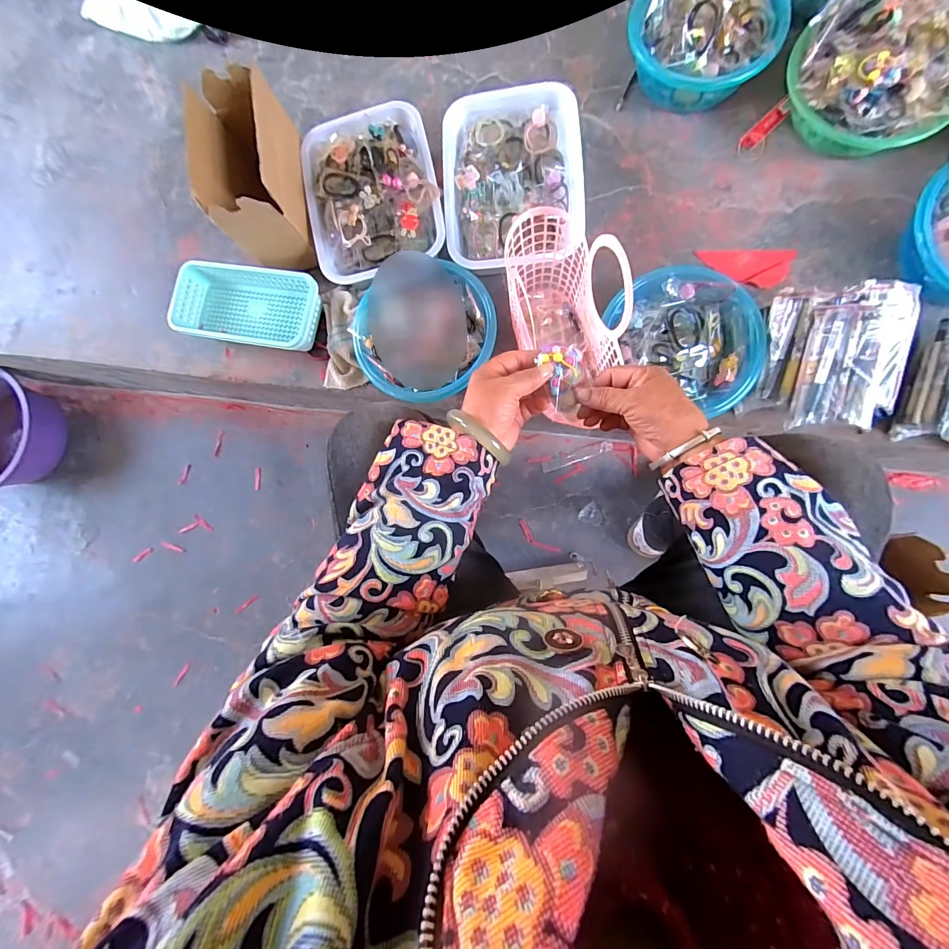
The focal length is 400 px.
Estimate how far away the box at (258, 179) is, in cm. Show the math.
Endpoints: (233, 64), (260, 266)
True span ≈ 31.8 cm
Span in pixels = √((260 − 233)² + (266 − 64)²) = 204 px
Distance = focal length × true span ÷ span in pixels = 400 × 31.8 ÷ 204 = 62.4 cm
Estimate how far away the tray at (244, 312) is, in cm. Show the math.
Endpoints: (171, 294), (320, 315)
True span ≈ 26.6 cm
Span in pixels = √((320 − 171)² + (315 − 294)²) = 150 px
Distance = focal length × true span ÷ span in pixels = 400 × 26.6 ÷ 150 = 70.9 cm
